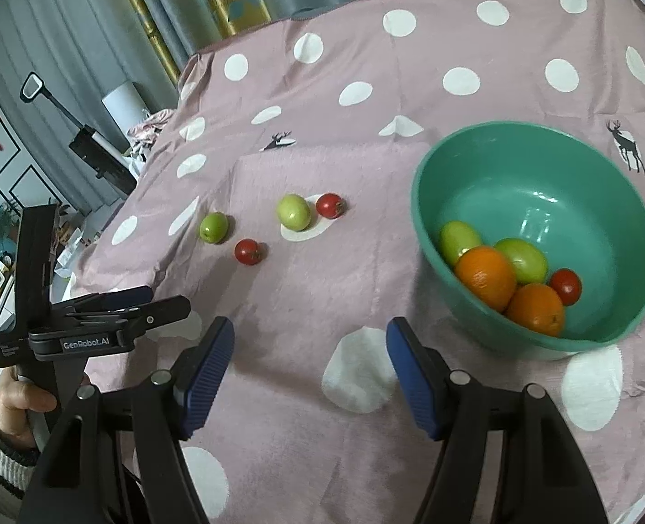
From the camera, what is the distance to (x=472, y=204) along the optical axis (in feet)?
0.775

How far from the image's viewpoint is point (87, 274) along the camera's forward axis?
0.395 m

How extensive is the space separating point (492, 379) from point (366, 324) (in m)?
0.102

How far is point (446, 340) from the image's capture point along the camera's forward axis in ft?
0.590

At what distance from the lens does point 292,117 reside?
491 millimetres

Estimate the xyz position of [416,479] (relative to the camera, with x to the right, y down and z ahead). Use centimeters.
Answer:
(5.6, 12.9, 12.1)

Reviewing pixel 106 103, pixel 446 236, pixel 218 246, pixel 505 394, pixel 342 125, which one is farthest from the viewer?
pixel 106 103

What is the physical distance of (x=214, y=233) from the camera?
1.038 feet

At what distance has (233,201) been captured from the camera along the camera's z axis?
362mm

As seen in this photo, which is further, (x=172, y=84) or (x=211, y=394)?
(x=172, y=84)

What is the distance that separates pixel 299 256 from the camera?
276mm

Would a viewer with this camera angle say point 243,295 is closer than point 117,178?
Yes

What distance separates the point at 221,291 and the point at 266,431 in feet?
0.523

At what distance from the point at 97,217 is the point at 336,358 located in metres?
2.365

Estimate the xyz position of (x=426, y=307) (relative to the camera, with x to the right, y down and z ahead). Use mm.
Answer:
(72, 32, 185)

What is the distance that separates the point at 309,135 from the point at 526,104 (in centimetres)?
37.3

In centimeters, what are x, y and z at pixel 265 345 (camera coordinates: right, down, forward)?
(-4.8, 7.1, 22.8)

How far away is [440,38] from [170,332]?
0.628 meters

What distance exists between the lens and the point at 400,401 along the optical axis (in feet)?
0.459

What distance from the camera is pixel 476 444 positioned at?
0.048m

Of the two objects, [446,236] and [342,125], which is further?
[342,125]

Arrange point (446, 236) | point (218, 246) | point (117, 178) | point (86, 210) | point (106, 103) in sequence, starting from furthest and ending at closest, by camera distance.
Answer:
point (86, 210)
point (117, 178)
point (106, 103)
point (218, 246)
point (446, 236)

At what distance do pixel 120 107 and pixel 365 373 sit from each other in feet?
4.386
